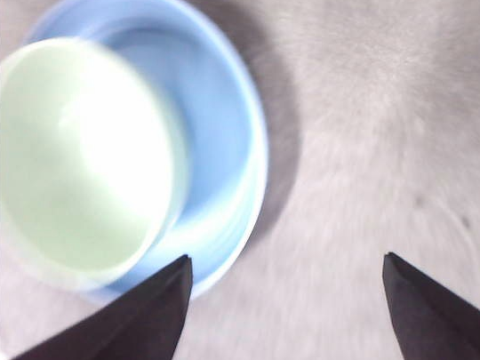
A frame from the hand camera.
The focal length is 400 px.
Would the hand remain short of the blue plate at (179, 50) following a 7 centimetres forward move along its axis?
Answer:
yep
How much up-down offset separates the blue plate from the TCP's approach line in the tool frame? Round it. Spell it out.
Answer:
up by five centimetres
is the gripper right of the blue plate
Answer:
yep
